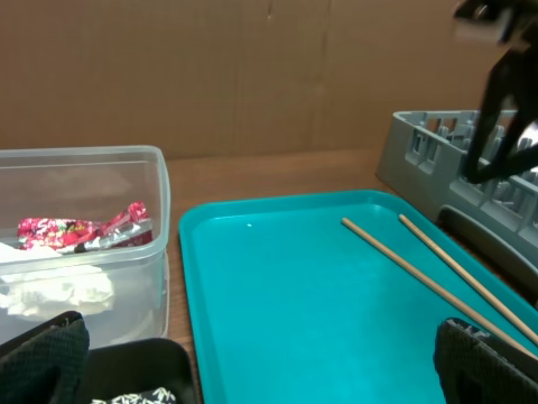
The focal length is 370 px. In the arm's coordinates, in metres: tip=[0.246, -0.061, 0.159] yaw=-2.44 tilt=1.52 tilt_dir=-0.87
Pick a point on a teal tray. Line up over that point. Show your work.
Teal tray: at (315, 319)
Spot straight below the gripper: below the picture
Offset right in the picture ~ 0.058 m
Offset up in the picture ~ 0.165 m
Picture right, in the arm's axes = (cos(yaw), sin(yaw)) = (cos(-2.44), sin(-2.44)) = (-0.764, -0.645)
Picture up, in the arm's axes = (-sin(yaw), cos(yaw)) = (0.645, -0.764)
Move = offset right * picture right + offset up * picture up = 0.058 * (-0.764, -0.645) + 0.165 * (0.645, -0.764) = (0.062, -0.163) m
New position = tip + move = (0.246, -0.061) + (0.062, -0.163) = (0.308, -0.224) m
Length of the move = sqrt(0.062**2 + (-0.163)**2) = 0.174 m
Already lined up (within 0.02 m)? 0.174 >= 0.02, so no
